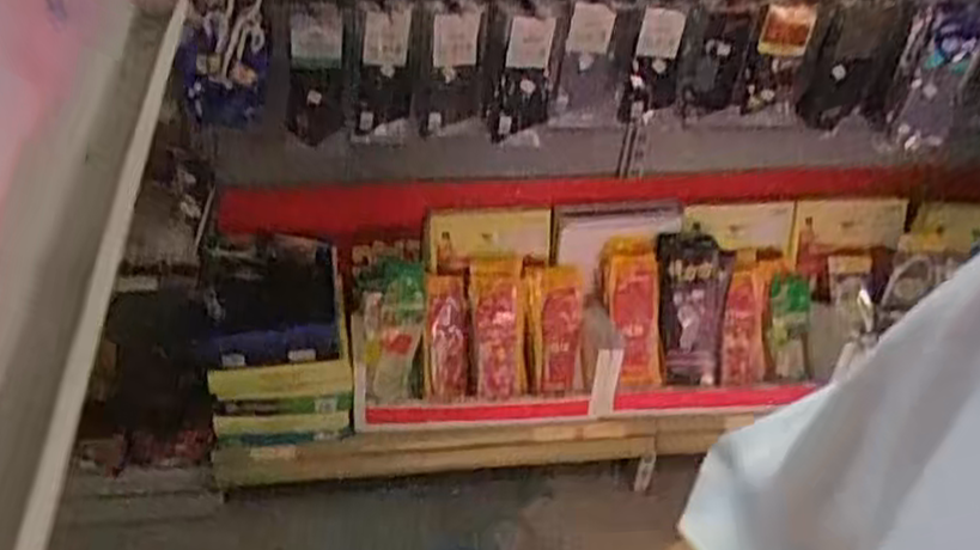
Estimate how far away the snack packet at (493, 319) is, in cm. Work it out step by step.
Edges: (494, 256), (501, 399)
Actual size ≈ 28.9 cm
Apparent size = √((501 − 494)² + (399 − 256)²) = 143 px
Focal length ≈ 930 px
Depth = focal length × actual size ÷ apparent size = 930 × 28.9 ÷ 143 = 188.0 cm
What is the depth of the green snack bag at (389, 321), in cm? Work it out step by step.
Edges: (393, 256), (393, 403)
Actual size ≈ 29.0 cm
Apparent size = 403 − 256 = 147 px
Depth = focal length × actual size ÷ apparent size = 930 × 29.0 ÷ 147 = 183.5 cm
